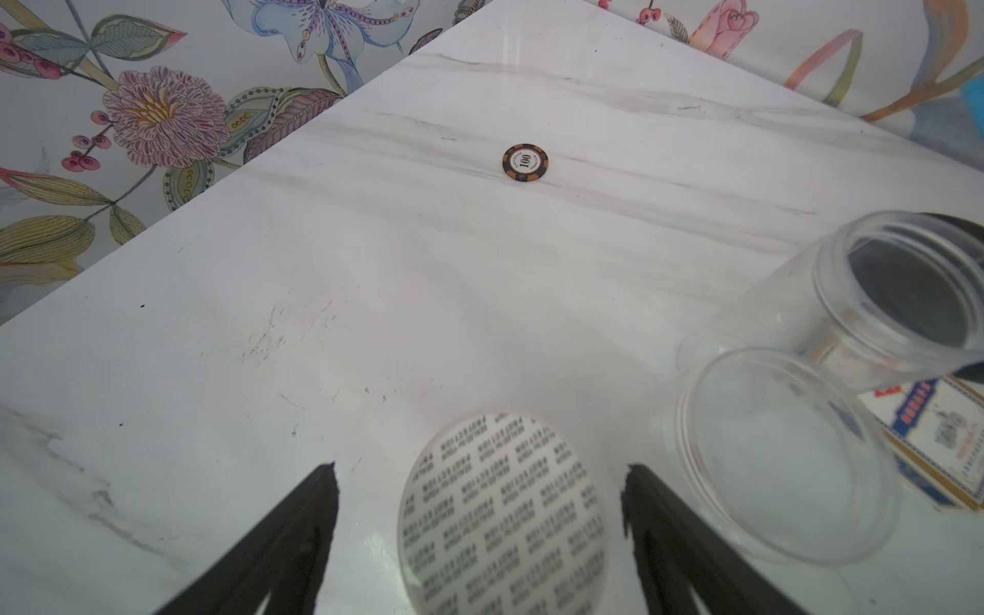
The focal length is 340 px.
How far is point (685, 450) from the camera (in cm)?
11.7
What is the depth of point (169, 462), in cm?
20.9
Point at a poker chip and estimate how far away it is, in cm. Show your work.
Location: (524, 159)
Opposite edges: (503, 162), (548, 162)
Size in pixels = 548 - 503 = 45 px
Actual size ≈ 3.9 cm
Distance from the camera = focal length · actual size / size in pixels = 340 · 3.9 / 45 = 29.5 cm
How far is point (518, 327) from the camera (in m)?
0.237
